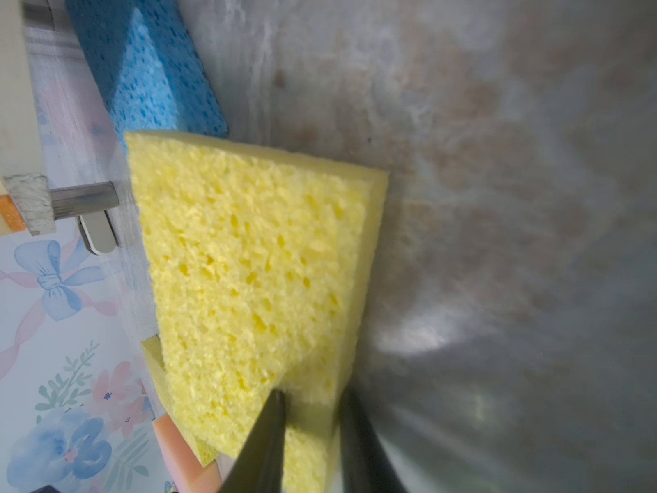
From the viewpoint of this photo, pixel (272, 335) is 7.9 centimeters away.
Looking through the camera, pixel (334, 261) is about 6.3 centimeters away.
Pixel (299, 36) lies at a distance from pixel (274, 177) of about 3.6 centimeters.
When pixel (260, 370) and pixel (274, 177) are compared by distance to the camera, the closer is pixel (274, 177).
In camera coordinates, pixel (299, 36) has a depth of 7.0 centimeters.
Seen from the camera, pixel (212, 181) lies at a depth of 7.1 centimeters.
